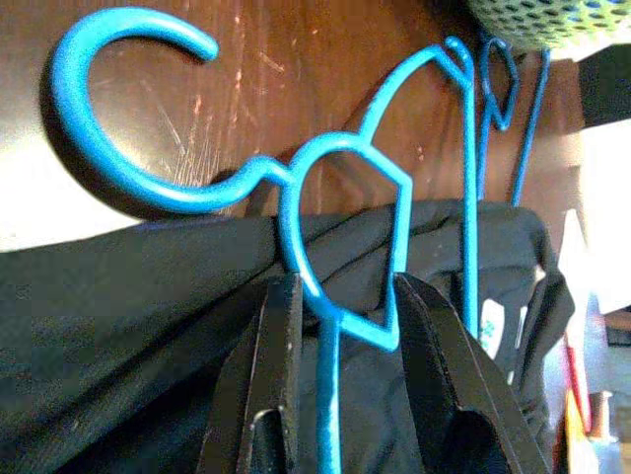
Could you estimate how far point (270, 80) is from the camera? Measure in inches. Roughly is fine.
5 in.
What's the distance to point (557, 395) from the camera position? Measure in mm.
347 mm.
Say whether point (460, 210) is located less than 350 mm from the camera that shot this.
Yes.
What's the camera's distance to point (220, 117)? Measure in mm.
118 mm.
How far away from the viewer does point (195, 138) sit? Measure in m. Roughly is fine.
0.11 m.
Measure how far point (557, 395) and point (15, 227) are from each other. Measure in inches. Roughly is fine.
16 in.
